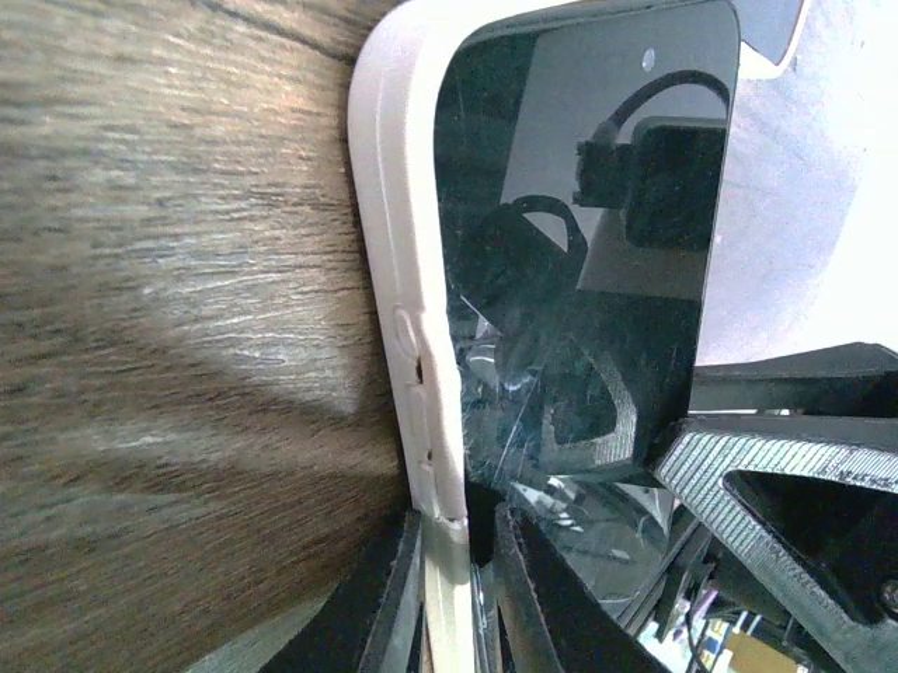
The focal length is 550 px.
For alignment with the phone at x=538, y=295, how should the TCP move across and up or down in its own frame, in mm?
13 right, then 41 up
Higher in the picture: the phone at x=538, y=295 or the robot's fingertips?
the phone at x=538, y=295
